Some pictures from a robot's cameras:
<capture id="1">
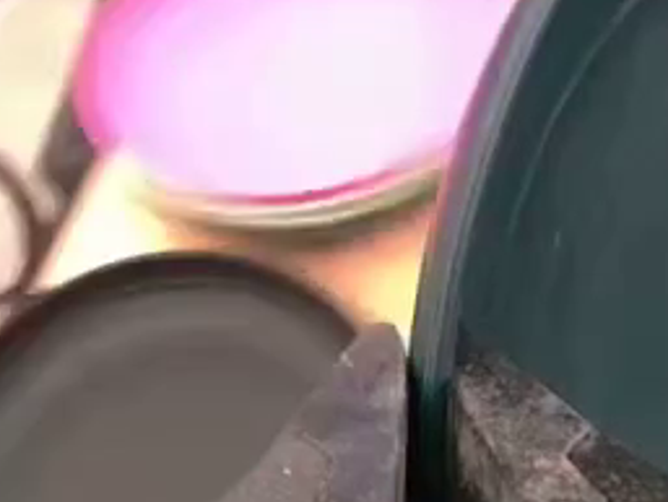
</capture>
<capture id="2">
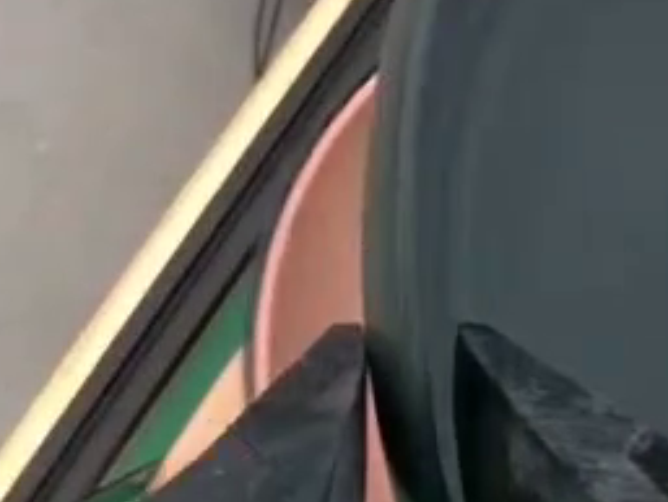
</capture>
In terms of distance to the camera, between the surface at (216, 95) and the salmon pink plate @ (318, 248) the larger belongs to the surface at (216, 95).
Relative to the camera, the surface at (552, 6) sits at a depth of 5.4 inches.
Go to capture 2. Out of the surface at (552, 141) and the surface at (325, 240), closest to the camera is the surface at (552, 141).
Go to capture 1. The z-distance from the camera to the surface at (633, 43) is 4.8 inches.
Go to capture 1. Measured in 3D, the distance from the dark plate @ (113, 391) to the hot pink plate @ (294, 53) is 7.5 inches.
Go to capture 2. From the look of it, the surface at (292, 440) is 2.9 inches from the camera.
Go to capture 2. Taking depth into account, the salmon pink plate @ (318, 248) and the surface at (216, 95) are 37.0 inches apart.
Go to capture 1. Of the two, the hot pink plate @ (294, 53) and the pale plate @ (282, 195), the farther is the hot pink plate.
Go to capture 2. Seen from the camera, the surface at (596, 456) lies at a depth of 2.7 inches.
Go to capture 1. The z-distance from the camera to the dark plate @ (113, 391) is 11.5 inches.
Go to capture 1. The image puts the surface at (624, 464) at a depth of 2.7 inches.
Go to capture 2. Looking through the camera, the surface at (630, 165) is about 5.7 inches away.
